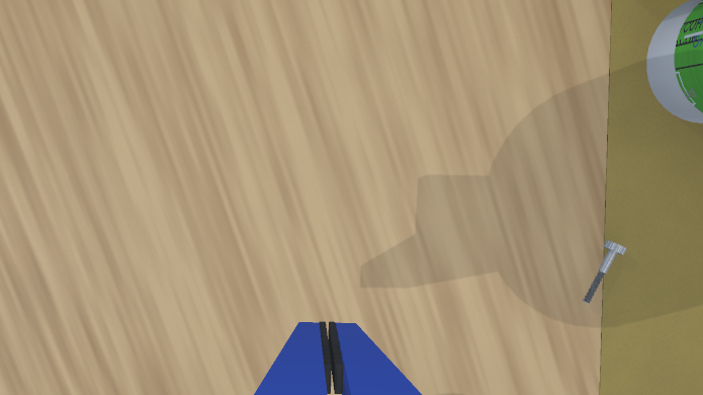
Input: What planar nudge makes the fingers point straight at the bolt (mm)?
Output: 106 millimetres right, then 13 millimetres up
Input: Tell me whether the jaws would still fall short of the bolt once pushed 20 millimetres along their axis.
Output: yep
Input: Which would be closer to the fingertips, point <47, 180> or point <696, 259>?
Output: point <47, 180>
